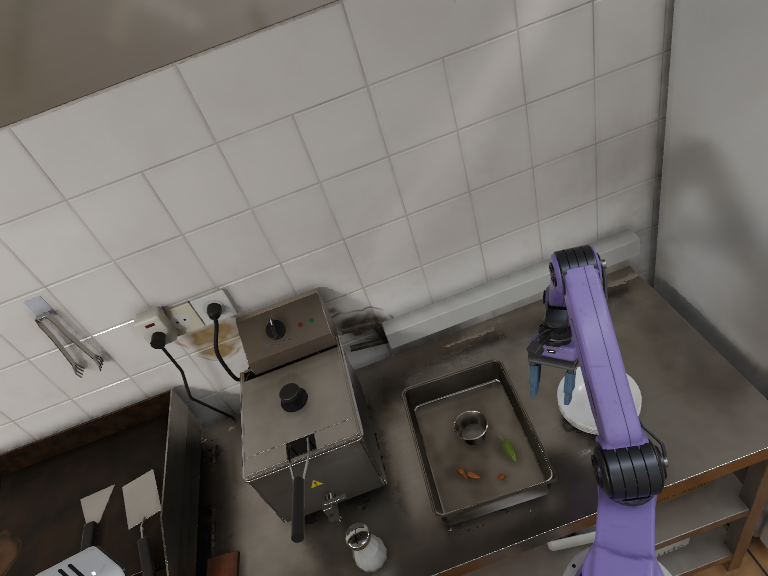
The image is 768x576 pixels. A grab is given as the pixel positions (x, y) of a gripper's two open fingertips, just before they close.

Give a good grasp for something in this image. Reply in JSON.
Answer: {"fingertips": [[347, 553], [375, 529]]}

